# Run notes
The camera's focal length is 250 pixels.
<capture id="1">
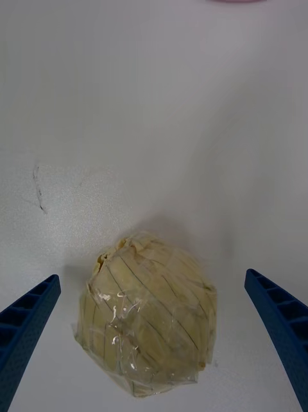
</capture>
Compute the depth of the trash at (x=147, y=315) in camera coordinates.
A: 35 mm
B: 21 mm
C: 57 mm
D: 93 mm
D
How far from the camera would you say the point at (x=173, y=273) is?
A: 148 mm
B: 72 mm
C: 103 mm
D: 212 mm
C
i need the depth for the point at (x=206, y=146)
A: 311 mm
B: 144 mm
B
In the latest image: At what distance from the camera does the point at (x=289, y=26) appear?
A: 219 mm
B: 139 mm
B
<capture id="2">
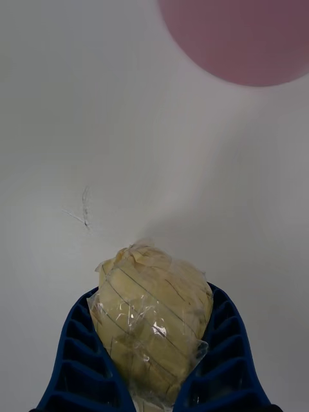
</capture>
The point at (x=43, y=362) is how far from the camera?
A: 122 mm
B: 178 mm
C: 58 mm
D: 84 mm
B
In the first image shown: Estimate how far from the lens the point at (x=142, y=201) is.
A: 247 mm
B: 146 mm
B
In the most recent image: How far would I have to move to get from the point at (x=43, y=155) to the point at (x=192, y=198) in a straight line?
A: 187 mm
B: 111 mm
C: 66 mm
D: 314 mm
B
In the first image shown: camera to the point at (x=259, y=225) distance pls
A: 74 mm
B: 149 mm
B
